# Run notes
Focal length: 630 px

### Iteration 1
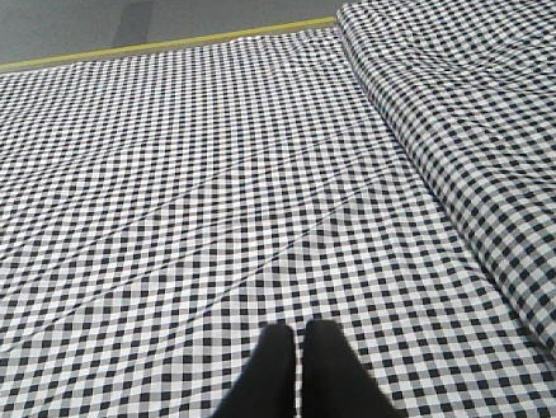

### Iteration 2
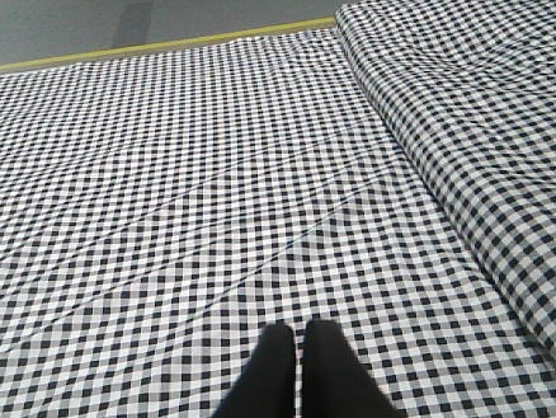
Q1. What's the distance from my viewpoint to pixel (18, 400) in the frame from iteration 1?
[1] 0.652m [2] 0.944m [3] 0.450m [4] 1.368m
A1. 1

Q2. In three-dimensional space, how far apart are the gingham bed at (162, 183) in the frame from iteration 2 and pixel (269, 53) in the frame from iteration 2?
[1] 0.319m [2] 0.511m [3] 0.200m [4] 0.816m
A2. 2

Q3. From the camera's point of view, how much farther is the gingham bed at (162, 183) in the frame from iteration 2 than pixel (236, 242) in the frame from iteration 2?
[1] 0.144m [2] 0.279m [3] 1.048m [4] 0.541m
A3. 1

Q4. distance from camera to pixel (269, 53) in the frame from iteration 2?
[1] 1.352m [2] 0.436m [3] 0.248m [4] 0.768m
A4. 1

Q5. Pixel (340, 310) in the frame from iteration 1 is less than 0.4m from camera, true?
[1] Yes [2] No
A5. 2

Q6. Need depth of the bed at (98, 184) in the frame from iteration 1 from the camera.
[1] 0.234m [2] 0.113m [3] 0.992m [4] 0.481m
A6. 3

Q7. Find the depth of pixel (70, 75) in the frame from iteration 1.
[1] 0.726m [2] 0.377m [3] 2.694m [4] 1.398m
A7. 4

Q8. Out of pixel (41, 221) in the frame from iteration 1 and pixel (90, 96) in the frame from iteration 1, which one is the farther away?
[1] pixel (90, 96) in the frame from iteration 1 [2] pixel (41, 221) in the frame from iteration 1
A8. 1

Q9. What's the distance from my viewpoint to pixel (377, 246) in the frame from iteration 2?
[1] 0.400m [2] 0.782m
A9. 2

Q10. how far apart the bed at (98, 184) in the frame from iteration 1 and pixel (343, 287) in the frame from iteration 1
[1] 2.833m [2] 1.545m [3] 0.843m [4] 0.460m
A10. 4

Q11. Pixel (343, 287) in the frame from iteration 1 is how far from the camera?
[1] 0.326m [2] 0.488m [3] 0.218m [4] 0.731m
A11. 4

